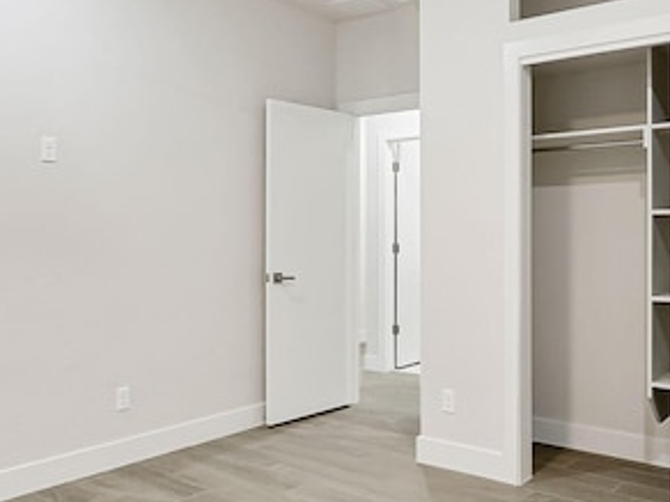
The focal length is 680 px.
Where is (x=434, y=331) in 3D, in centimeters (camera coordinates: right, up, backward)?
(56, -44, -375)

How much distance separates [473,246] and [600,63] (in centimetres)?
128

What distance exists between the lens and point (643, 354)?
3.72 m

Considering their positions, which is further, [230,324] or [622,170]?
[230,324]

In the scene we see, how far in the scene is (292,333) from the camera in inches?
185

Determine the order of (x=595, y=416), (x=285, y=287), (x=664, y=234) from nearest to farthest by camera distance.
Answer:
(x=664, y=234) → (x=595, y=416) → (x=285, y=287)

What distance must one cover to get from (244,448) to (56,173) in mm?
1897

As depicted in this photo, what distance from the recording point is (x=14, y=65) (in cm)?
340

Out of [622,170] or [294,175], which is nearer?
[622,170]

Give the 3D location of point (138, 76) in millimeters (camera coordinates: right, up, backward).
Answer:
(-1103, 995, -3917)

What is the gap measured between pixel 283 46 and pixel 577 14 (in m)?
2.20

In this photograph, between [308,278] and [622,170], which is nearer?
[622,170]

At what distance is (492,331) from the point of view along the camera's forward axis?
353 centimetres

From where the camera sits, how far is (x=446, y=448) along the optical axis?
12.2 feet

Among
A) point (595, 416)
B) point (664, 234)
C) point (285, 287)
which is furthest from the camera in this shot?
point (285, 287)

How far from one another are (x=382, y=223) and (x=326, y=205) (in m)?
1.79

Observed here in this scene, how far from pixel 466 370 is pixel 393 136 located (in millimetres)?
3357

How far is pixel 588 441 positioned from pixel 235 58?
322 centimetres

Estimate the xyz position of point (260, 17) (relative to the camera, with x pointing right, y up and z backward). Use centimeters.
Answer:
(-49, 159, -460)

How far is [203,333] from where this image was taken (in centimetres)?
428

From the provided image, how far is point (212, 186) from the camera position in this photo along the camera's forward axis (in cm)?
433

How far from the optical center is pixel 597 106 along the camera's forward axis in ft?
12.7

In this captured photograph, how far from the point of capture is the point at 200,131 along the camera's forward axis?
4246mm
